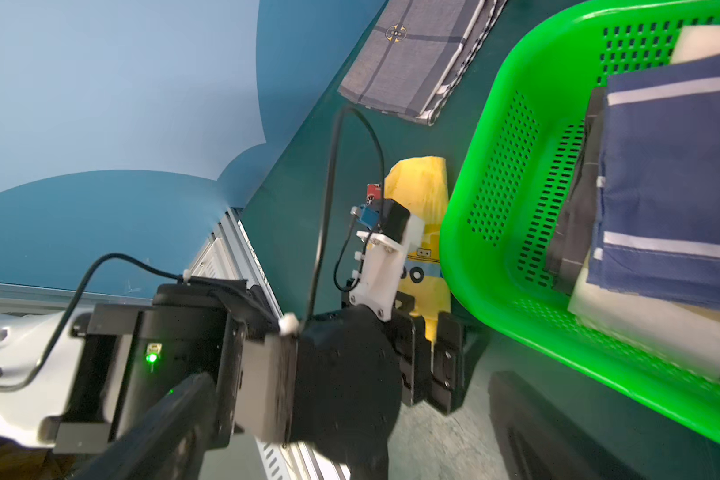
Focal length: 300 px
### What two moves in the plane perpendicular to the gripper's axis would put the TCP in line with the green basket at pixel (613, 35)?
right by 224 mm, up by 114 mm

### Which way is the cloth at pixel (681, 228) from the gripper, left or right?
right

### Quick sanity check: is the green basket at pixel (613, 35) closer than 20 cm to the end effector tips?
nope

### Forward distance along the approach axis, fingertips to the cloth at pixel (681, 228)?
124 mm

